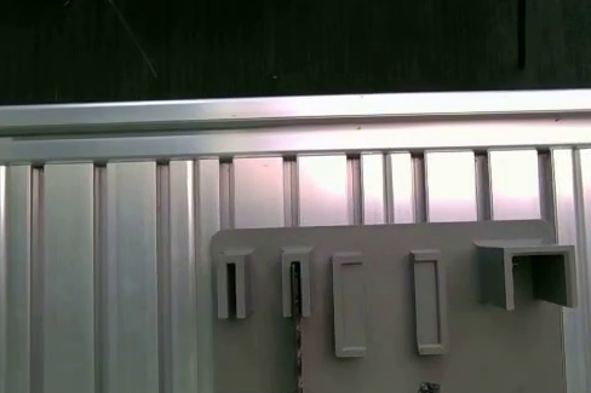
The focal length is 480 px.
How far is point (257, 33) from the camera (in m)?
1.069
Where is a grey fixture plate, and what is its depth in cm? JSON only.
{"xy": [493, 354], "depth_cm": 28.5}
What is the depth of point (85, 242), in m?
0.294
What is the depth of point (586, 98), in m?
0.299
